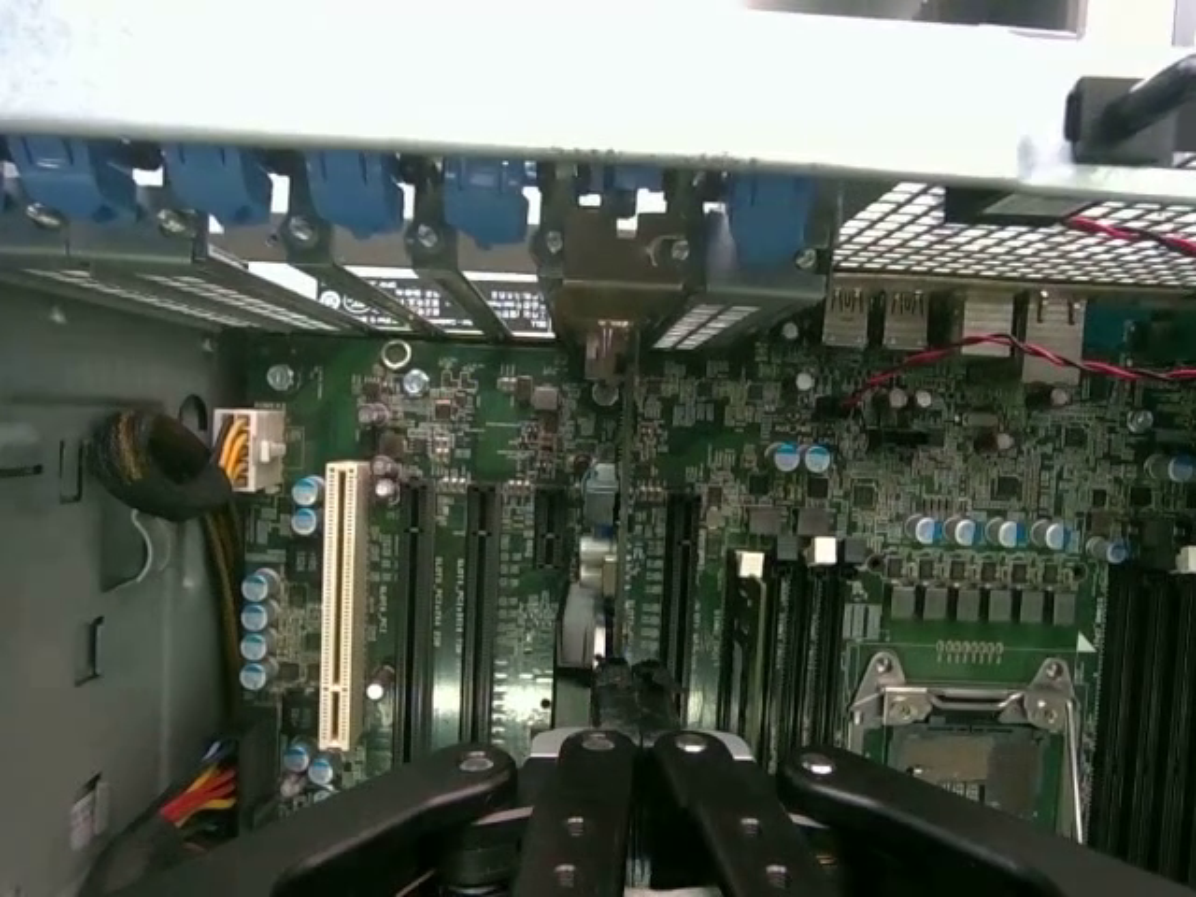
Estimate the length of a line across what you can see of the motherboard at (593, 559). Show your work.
Actual span ≈ 27.3 cm
Edges: (248, 548), (1109, 577)
Span in the image = √((1109 − 248)² + (577 − 548)²) = 861 px
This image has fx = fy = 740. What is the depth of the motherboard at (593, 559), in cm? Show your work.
Depth = focal length × actual span ÷ span in the image = 740 × 27.3 ÷ 861 = 23.5 cm
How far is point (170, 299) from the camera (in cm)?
16.0
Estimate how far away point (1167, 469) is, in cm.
23.1
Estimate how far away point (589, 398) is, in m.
0.23
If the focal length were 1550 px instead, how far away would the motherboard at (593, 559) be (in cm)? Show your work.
Depth = focal length × actual span ÷ span in the image = 1550 × 27.3 ÷ 861 = 49.1 cm
